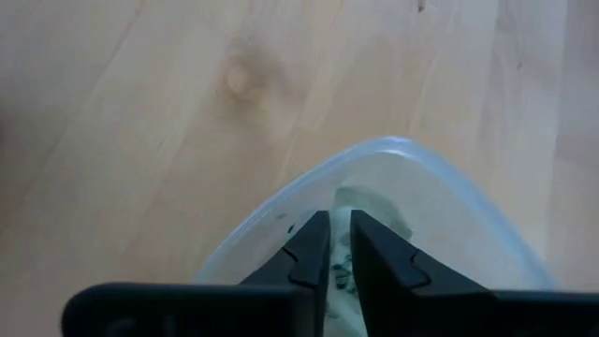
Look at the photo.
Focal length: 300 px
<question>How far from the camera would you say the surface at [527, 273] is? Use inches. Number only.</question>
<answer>5.7</answer>
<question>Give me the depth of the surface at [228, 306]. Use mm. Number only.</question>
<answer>34</answer>
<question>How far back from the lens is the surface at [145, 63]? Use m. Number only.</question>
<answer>0.144</answer>
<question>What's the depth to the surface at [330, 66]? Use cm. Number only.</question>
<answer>16.1</answer>
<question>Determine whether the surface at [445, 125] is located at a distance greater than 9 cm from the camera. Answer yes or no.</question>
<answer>yes</answer>
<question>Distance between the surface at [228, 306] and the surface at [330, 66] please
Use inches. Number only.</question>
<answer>5.8</answer>
